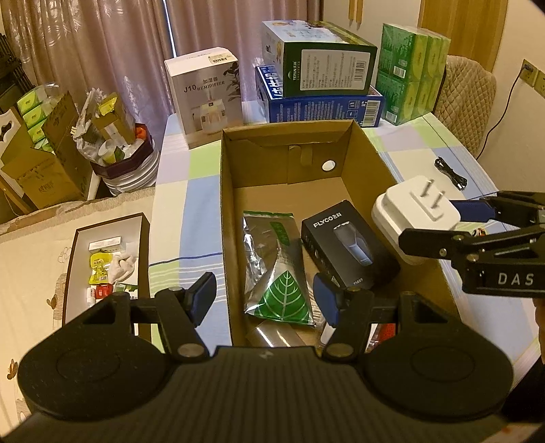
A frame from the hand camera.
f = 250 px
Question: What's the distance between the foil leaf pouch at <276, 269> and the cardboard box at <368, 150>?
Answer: 21.4 centimetres

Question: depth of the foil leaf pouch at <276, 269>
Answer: 30.3 centimetres

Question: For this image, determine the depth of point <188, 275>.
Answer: 35.8 centimetres

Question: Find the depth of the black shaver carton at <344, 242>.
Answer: 30.5 centimetres

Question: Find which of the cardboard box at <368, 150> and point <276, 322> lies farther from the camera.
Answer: The cardboard box at <368, 150>

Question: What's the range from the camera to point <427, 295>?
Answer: 23.0 centimetres

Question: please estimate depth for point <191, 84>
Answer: 42.1 centimetres

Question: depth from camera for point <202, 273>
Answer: 36.1 centimetres

